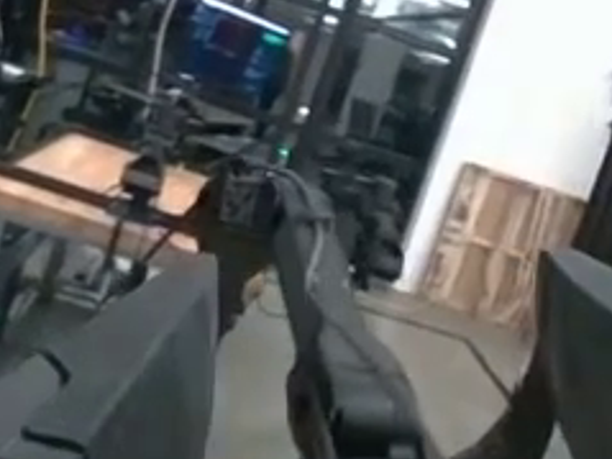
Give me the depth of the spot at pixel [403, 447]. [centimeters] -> 51.2 cm
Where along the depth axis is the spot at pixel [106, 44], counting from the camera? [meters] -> 4.348 m
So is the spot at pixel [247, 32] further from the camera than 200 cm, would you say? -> Yes
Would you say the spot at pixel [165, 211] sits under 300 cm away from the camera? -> Yes
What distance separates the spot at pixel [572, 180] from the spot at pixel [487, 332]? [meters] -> 0.961 m
